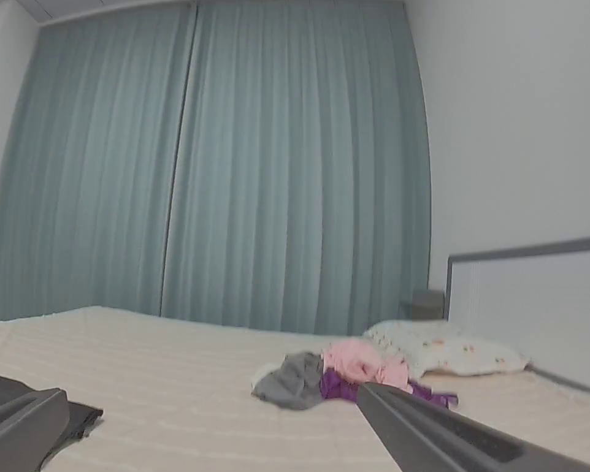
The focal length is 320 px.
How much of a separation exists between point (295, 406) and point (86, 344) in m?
0.709

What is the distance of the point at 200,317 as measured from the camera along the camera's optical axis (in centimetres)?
189.5

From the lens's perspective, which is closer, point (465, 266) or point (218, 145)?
point (465, 266)

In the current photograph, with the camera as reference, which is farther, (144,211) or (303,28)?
(303,28)

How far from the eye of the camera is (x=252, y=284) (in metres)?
1.943

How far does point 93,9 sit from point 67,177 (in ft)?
5.371

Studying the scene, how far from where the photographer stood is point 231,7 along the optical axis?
217.5cm

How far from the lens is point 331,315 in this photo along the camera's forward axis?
6.444 ft

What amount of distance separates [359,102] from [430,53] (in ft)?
1.974

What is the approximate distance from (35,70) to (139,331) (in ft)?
8.778

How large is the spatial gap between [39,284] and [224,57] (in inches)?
86.47

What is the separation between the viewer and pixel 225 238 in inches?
77.22

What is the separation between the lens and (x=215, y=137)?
2.030 m

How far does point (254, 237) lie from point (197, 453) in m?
1.576

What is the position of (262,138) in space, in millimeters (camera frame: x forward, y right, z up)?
(2048, -193, 635)

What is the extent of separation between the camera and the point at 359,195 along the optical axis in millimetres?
2048

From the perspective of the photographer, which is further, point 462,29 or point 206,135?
point 206,135

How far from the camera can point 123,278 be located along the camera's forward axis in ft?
6.187

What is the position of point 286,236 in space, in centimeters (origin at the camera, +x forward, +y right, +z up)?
(198.8, -4.8, -0.2)

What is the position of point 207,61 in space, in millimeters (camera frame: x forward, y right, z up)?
(2101, -583, 1288)

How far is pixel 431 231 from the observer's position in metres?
2.062
